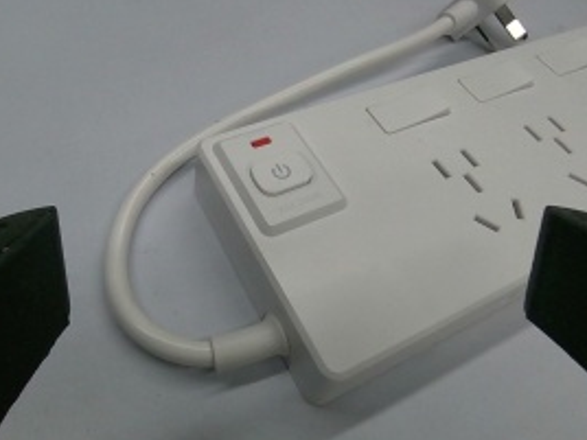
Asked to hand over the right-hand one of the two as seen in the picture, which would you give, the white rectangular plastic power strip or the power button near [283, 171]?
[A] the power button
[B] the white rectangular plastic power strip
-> [B] the white rectangular plastic power strip
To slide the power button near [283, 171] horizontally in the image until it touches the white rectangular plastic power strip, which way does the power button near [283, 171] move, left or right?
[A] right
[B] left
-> [A] right
